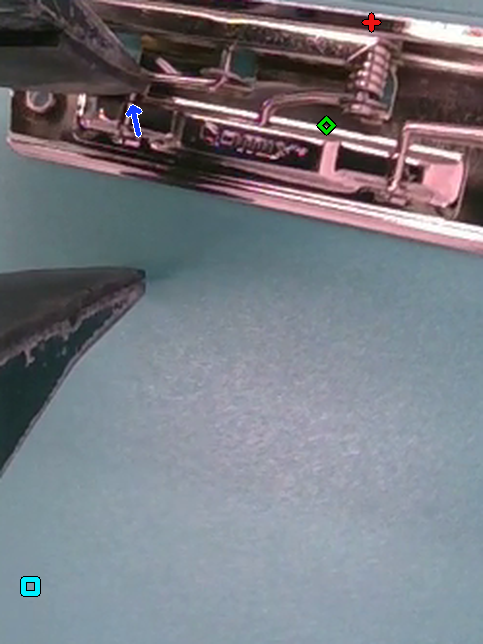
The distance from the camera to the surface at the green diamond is 5.3 inches.
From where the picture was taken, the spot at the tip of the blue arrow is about 5.6 inches away.
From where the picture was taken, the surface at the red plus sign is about 5.1 inches away.
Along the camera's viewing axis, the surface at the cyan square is 6.8 inches out.
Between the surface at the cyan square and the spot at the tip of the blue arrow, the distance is 3.8 inches.
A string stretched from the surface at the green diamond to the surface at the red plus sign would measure 0.7 inches.
